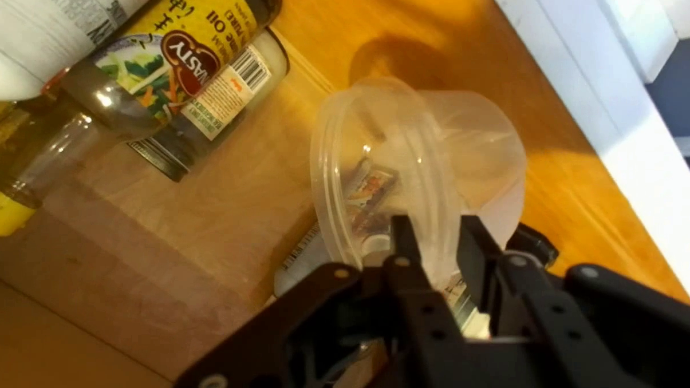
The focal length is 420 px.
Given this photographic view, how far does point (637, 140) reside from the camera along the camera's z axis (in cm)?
21.6

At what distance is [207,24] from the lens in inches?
9.83

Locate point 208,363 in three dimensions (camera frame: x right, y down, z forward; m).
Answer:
(-0.028, 0.035, 0.088)

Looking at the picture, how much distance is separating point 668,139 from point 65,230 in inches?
16.93

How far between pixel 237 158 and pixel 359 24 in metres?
0.20

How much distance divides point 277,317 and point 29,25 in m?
0.17

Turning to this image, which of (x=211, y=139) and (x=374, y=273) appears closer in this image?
(x=374, y=273)

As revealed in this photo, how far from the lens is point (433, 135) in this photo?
7.22 inches

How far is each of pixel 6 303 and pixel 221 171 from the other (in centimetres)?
18.7

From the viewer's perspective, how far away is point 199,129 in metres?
0.32

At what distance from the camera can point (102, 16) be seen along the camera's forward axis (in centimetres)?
19.6

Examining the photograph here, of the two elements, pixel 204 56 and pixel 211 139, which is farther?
pixel 211 139

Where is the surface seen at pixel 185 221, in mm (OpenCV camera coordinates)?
(-146, 25, 387)

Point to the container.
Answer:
(417, 159)

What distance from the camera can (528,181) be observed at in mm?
263

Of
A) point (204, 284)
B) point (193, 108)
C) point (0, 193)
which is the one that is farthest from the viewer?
point (204, 284)

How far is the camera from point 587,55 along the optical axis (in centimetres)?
19.7

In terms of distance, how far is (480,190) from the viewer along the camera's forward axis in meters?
0.19
